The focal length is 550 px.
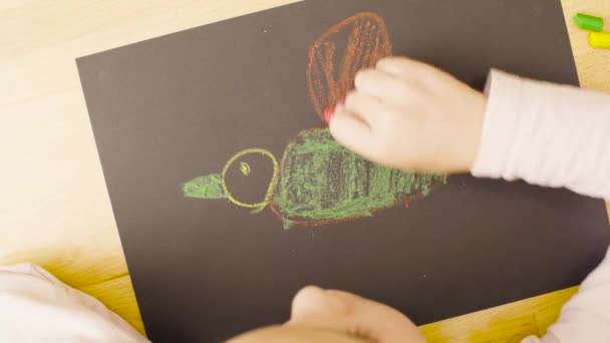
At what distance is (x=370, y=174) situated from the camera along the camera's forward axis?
0.46 m

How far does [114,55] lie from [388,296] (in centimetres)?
31

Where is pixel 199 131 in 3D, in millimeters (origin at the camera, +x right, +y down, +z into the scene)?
(-89, -33, 460)

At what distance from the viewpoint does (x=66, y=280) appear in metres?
0.47

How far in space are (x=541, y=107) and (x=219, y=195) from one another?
26 centimetres

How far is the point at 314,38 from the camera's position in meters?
0.46

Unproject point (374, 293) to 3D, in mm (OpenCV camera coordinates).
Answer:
(58, 102, 459)

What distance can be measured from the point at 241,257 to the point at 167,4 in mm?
222

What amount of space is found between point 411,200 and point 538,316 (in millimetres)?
147

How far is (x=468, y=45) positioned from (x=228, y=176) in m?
0.23

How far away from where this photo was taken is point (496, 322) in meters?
0.47

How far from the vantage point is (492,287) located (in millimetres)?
462

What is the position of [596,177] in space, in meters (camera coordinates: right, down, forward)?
(0.21, 0.00, 0.39)

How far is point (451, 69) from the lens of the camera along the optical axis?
46cm

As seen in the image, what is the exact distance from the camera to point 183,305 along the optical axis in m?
0.46

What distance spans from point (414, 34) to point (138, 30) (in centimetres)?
23

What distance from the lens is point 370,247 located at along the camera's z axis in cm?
46

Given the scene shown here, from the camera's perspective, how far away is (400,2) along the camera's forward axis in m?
0.46
